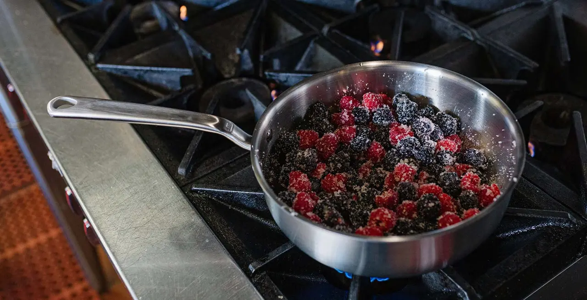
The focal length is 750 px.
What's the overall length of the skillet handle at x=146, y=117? 189 mm
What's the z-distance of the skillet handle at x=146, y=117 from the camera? 683 mm
